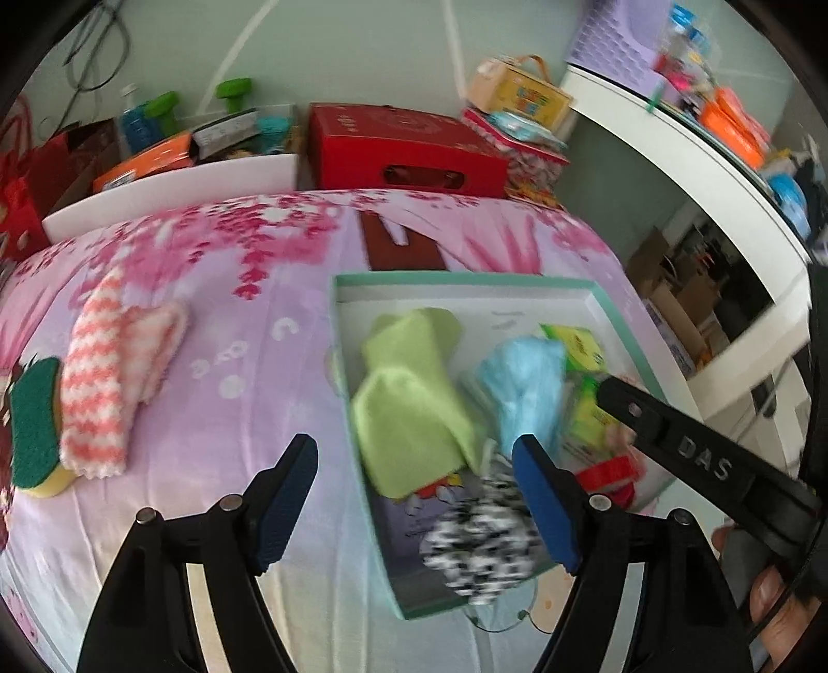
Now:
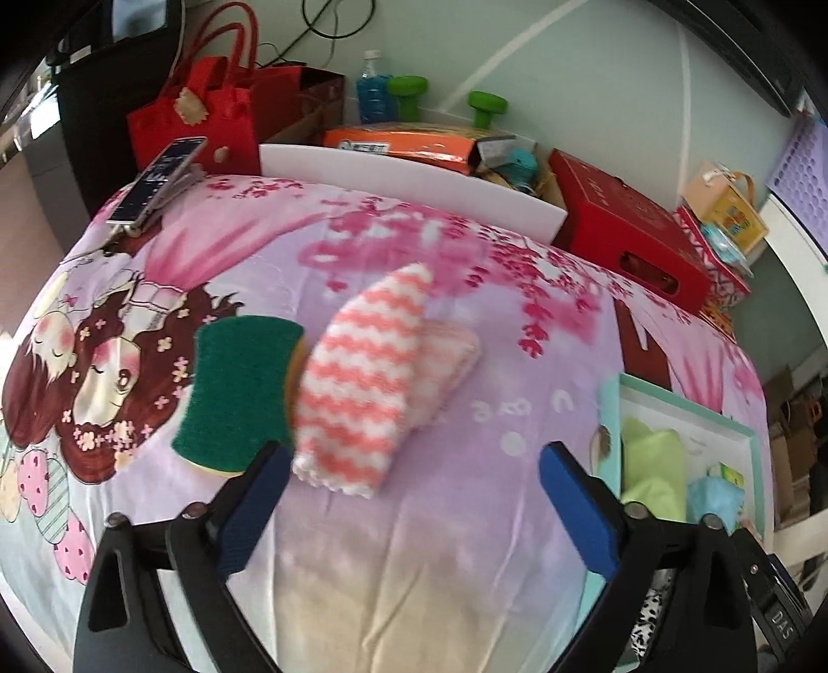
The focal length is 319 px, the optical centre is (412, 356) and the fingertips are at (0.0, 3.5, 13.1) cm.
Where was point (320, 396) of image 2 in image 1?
[71, 404]
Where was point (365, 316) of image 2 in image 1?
[83, 328]
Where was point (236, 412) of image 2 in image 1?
[33, 438]
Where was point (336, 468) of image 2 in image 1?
[91, 456]
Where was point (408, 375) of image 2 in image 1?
[114, 359]
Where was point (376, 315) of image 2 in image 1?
[89, 322]
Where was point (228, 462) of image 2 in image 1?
[35, 477]
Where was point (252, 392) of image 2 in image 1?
[38, 419]
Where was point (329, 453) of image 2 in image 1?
[84, 445]
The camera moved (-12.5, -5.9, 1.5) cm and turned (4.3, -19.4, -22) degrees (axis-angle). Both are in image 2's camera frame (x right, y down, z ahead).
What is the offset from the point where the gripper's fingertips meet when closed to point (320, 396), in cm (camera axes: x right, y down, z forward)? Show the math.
Match in image 1: (71, 404)
Lens distortion: too large to triangulate
Depth ≈ 17.2 cm
Right of the camera ≈ -5.2 cm
Down from the camera ≈ 2.2 cm
From the fingertips = (right, down, depth) − fingertips = (-5.2, 2.2, 17.2) − (0.0, 3.5, 13.1) = (-5.2, -1.3, 4.1) cm
Between the fingers? no
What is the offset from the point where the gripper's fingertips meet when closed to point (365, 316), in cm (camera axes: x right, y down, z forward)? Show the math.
Match in image 1: (83, 328)
Lens distortion: too large to triangulate
Depth ≈ 18.6 cm
Right of the camera = (x − centre x) × depth ÷ focal length = (365 − 412) × 18.6 ÷ 319 = -2.7 cm
Down from the camera = (y − centre y) × depth ÷ focal length = (316 − 356) × 18.6 ÷ 319 = -2.3 cm
From the fingertips = (right, down, depth) − fingertips = (-2.7, -2.3, 18.6) − (0.0, 3.5, 13.1) = (-2.7, -5.8, 5.5) cm
Between the fingers? no
